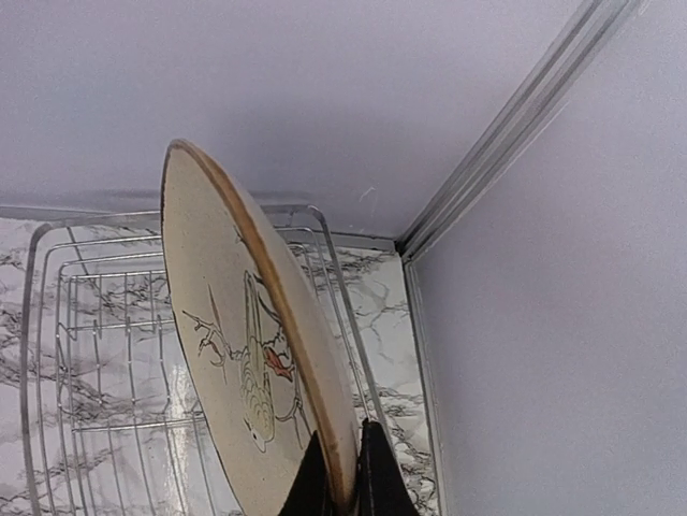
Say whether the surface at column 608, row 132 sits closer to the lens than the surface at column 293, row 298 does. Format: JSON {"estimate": false}
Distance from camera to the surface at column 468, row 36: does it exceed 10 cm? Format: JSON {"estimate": true}
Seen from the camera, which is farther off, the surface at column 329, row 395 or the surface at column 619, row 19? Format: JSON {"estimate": "surface at column 619, row 19"}
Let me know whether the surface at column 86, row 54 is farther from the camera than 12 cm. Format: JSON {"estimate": true}
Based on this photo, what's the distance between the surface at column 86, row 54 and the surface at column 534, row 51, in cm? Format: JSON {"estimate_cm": 42.6}
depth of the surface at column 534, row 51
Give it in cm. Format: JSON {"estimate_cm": 29.4}
